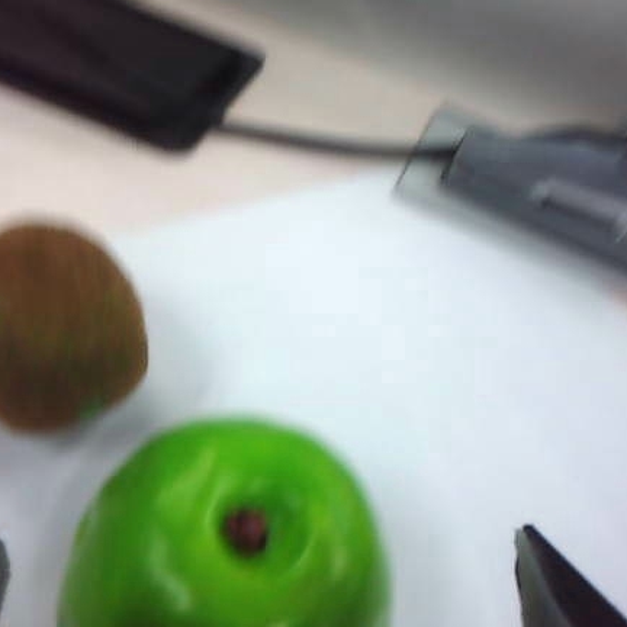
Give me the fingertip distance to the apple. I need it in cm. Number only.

4.4

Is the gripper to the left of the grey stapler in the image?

Yes

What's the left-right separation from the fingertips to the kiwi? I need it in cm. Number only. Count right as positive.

-7.2

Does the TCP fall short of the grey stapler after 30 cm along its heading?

No

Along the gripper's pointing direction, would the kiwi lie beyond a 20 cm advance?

No

